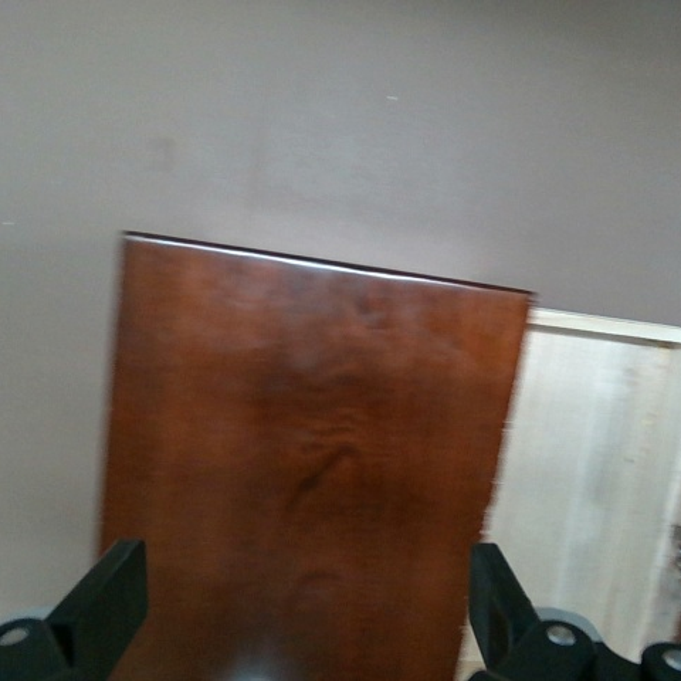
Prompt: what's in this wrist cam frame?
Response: A glossy reddish-brown wooden panel stands against a plain grey background, with pale wood to its right and two black gripper fingers at the bottom corners.

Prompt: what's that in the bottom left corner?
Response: a black gripper finger

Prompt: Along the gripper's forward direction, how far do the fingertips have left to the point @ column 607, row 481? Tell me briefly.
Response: Something like 0.286 m.

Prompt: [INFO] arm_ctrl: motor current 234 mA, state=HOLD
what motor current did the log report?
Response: The log reported a motor current of 234 mA.

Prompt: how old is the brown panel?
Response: can't tell from a photo

